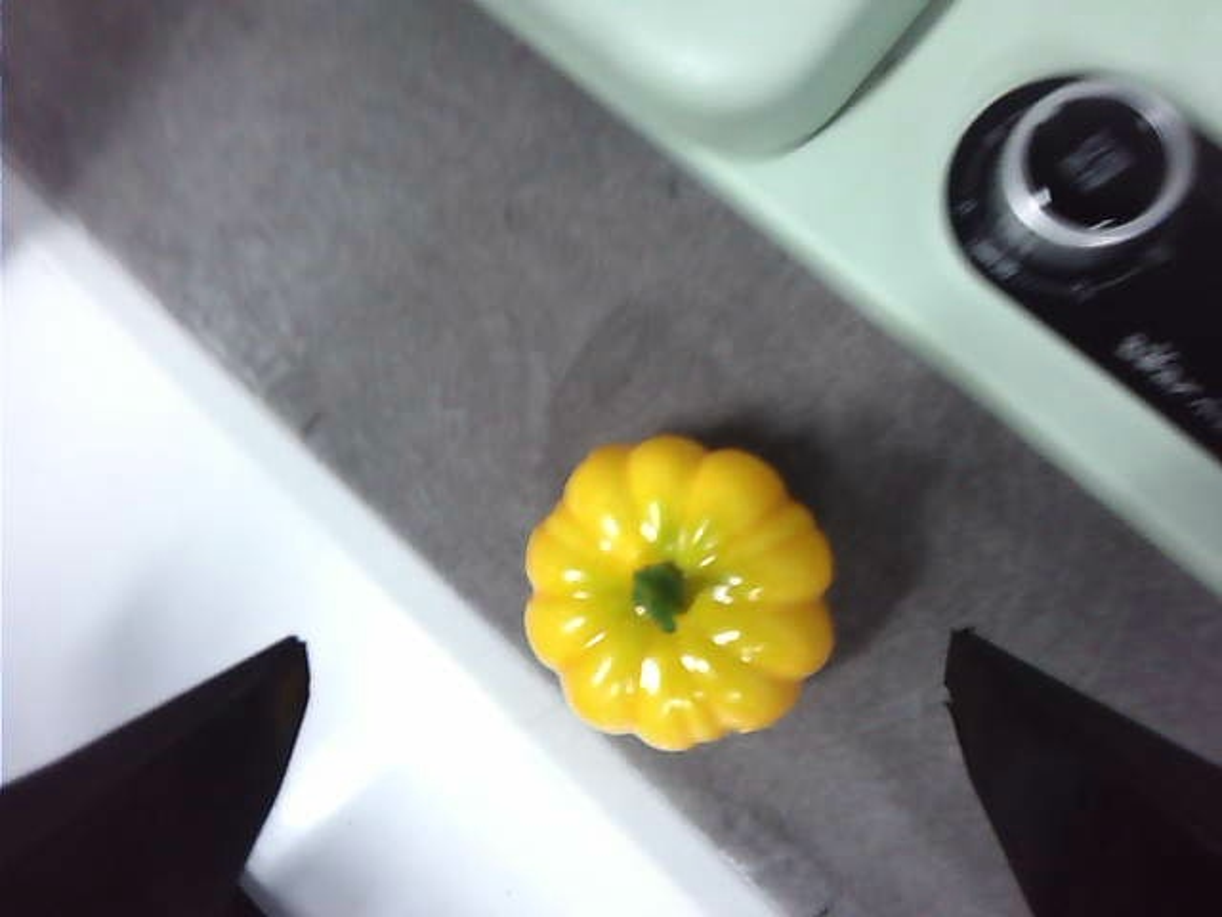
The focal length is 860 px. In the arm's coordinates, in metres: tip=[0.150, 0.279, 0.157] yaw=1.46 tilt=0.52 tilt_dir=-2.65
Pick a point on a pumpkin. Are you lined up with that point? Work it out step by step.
Pumpkin: at (678, 591)
Spot straight below the gripper: (737, 600)
Offset right in the picture ≈ -0.013 m
Offset up in the picture ≈ 0.003 m
Picture right, in the arm's axes = (cos(yaw), sin(yaw)) = (cos(1.46), sin(1.46)) = (0.111, 0.994)
Picture up, in the arm's axes = (-sin(yaw), cos(yaw)) = (-0.994, 0.111)
Move = offset right × picture right + offset up × picture up = -0.013 × (0.111, 0.994) + 0.003 × (-0.994, 0.111) = (-0.004, -0.013) m
Target = tip + move = (0.150, 0.279) + (-0.004, -0.013) = (0.146, 0.266) m
Distance to move = √((-0.004)² + (-0.013)²) = 0.014 m
Lined up (within 0.02 m)? 0.014 < 0.02, so yes
